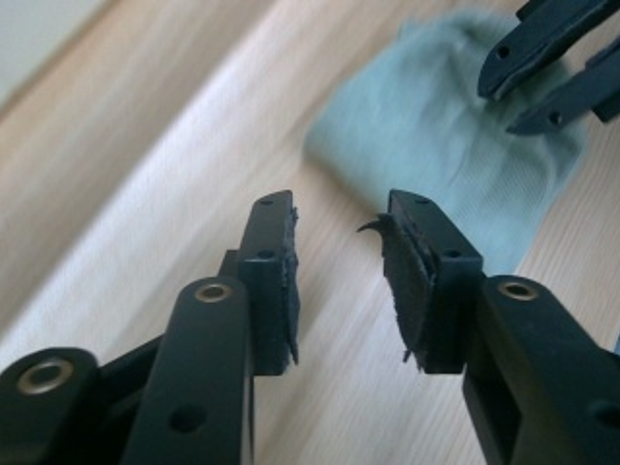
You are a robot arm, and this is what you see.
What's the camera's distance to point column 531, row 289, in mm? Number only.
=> 74
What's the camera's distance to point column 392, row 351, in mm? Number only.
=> 138
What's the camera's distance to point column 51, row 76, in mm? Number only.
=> 138
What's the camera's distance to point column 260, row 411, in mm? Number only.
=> 126
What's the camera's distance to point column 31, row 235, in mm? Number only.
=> 126
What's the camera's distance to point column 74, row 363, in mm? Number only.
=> 60
